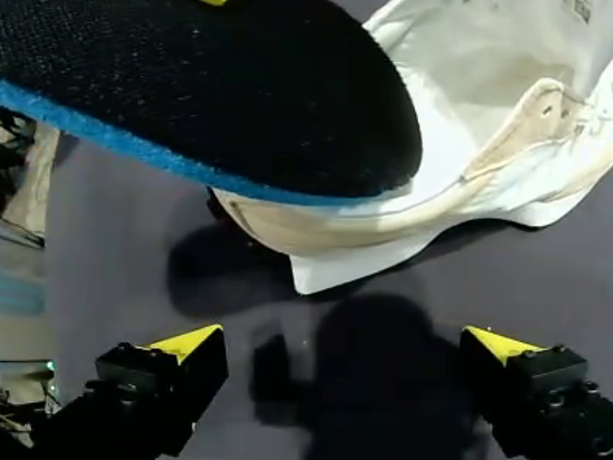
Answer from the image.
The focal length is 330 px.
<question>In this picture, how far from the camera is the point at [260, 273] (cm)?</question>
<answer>Somewhere near 20.0 centimetres.</answer>
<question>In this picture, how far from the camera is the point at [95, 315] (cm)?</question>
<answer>Somewhere near 22.0 centimetres.</answer>
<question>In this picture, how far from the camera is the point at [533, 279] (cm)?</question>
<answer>Somewhere near 16.4 centimetres.</answer>
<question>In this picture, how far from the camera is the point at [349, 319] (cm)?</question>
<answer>Somewhere near 18.3 centimetres.</answer>
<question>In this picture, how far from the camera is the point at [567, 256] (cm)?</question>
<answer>Somewhere near 16.1 centimetres.</answer>
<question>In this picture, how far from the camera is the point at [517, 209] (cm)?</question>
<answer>Somewhere near 14.9 centimetres.</answer>
